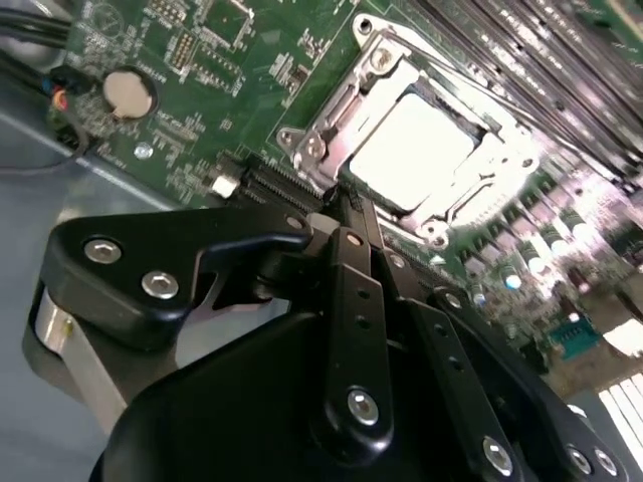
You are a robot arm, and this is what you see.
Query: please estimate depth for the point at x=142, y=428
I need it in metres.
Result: It's 0.054 metres away.
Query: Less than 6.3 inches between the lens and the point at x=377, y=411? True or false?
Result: true
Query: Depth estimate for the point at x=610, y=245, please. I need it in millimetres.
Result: 203 millimetres from the camera.
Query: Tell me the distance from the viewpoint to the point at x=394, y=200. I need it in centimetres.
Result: 18.8 centimetres or so.
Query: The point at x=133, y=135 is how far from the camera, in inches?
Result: 7.3 inches from the camera.
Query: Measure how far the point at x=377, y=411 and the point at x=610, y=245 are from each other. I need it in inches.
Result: Straight line: 7.8 inches.
